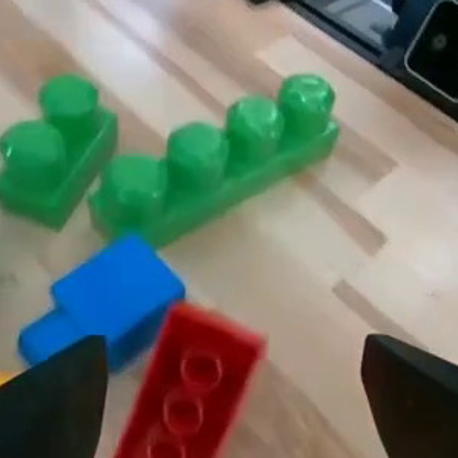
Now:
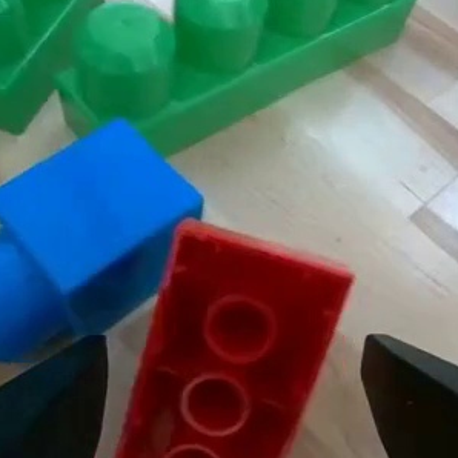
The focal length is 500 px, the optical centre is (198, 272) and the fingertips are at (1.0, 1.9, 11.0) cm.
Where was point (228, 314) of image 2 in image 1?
[195, 361]
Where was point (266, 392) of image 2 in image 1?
[214, 410]
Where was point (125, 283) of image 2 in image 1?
[137, 340]
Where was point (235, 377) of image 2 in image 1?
[197, 400]
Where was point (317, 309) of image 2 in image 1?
[244, 361]
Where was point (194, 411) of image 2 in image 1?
[171, 420]
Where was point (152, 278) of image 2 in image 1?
[153, 337]
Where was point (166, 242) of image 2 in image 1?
[163, 313]
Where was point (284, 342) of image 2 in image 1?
[225, 380]
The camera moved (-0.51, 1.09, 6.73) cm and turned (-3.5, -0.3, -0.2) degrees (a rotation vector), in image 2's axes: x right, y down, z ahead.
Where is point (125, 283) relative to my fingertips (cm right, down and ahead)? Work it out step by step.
Match in image 1: (137, 340)
Lens distortion: small
Without the rotation = (137, 340) rotated by (3.5, 0.3, 0.2) degrees = (140, 309)
Shift in y = 309 - 283 = 26 px
Pixels from centre = 309 - 272 = 37 px
Depth = (focal length × move down - pixels from centre × move ahead) / shift = (500 × 1.09 - 37 × 6.73) / 26 = (545 - 249.01) / 26 = 295.99 / 26 = 11.4 cm
Right of the camera = (x - centre x) × depth / focal length = (125 - 198) × 11.4 / 500 = -1.7 cm
Down from the camera = (y - centre y) × depth / focal length = (283 - 272) × 11.4 / 500 = 0.3 cm
From the fingertips = (right, down, depth) - fingertips = (-1.7, 0.3, 11.4) - (1.0, 1.9, 11.0) = (-2.7, -1.6, 0.4) cm
Between the fingers? maybe
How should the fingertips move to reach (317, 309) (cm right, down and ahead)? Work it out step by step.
Match in image 1: (244, 361)
Lens distortion: small
Without the rotation = (244, 361) rotated by (3.5, 0.3, 0.2) degrees = (246, 330)
Shift in x = 246 - 317 = -71 px
Pixels from centre = 246 - 198 = 48 px
Depth = (focal length × move right - pixels from centre × move ahead) / shift = (500 × (-0.51) - 48 × 6.73) / (-71) = (-255 - 323.04) / (-71) = -578.04 / (-71) = 8.1 cm
Right of the camera = (x - centre x) × depth / focal length = (317 - 198) × 8.1 / 500 = 1.9 cm
Down from the camera = (y - centre y) × depth / focal length = (309 - 272) × 8.1 / 500 = 0.6 cm
From the fingertips = (right, down, depth) - fingertips = (1.9, 0.6, 8.1) - (1.0, 1.9, 11.0) = (0.9, -1.3, -2.9) cm
Between the fingers? no
